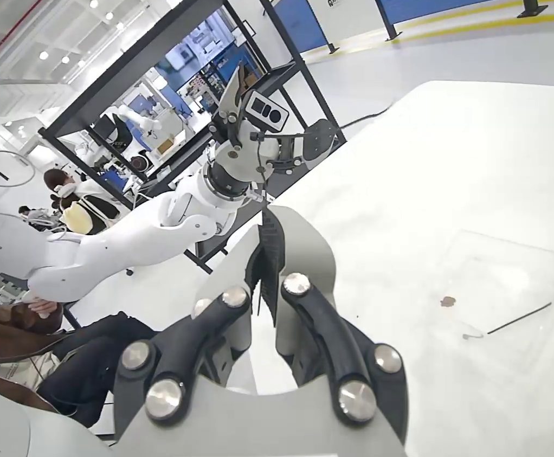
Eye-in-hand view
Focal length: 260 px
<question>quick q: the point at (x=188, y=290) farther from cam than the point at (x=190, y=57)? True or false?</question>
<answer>False</answer>
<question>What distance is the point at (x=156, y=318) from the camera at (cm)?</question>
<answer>Approximately 165 centimeters</answer>
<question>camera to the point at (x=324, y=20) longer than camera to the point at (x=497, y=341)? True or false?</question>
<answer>True</answer>
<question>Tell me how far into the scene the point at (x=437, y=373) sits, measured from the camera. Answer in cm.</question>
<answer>Approximately 25 centimeters</answer>
